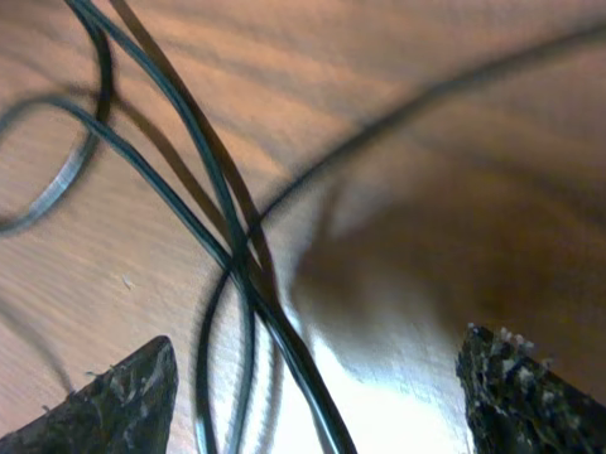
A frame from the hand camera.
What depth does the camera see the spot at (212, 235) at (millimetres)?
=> 135 mm
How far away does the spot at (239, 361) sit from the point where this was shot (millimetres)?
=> 132 mm
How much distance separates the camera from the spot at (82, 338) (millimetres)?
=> 161 mm
